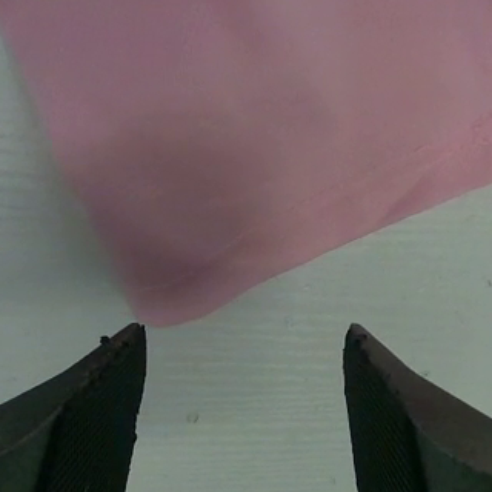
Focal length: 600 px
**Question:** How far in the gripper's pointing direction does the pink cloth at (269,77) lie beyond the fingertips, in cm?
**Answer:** Around 6.2 centimetres.

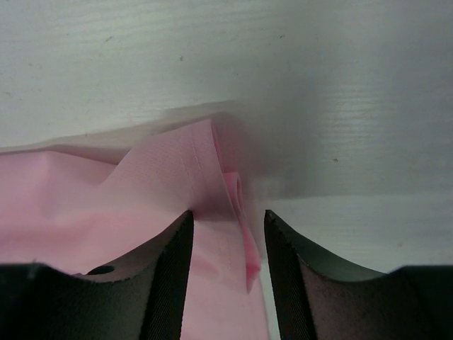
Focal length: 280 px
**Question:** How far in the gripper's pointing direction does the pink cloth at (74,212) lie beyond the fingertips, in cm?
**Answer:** Around 1.5 centimetres.

